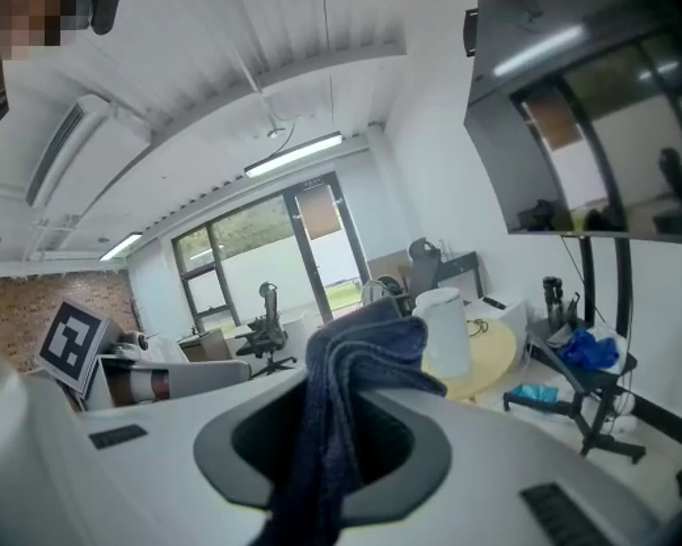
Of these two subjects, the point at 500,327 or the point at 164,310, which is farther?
the point at 164,310

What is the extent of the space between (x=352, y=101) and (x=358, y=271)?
2.372m

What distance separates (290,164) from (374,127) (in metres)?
1.355

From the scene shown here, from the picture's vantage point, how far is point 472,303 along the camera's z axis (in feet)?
4.627

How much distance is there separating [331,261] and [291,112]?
2167 mm

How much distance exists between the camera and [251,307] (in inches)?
128.30

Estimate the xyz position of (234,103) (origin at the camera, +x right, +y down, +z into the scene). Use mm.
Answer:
(-868, -1433, 1202)

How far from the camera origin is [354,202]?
2918 mm

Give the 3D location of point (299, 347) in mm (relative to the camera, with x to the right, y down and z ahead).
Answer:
(-542, 992, 2499)

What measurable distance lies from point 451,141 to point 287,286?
2924mm

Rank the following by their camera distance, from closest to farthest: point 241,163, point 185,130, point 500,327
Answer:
point 500,327 → point 185,130 → point 241,163

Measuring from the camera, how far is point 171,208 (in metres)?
2.576

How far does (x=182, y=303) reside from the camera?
311.2 centimetres

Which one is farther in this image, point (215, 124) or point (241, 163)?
point (241, 163)

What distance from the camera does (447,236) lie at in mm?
1943

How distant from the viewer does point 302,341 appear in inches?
98.66

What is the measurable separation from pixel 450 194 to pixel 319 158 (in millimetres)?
1967

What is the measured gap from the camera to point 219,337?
2358 millimetres

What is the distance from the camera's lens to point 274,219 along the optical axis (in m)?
3.149

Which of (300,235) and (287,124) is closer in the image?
(287,124)

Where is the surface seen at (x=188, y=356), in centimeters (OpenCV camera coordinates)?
(-197.6, 110.3, 203.8)

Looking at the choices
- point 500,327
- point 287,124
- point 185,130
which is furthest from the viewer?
point 287,124

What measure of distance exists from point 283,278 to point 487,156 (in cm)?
303.9
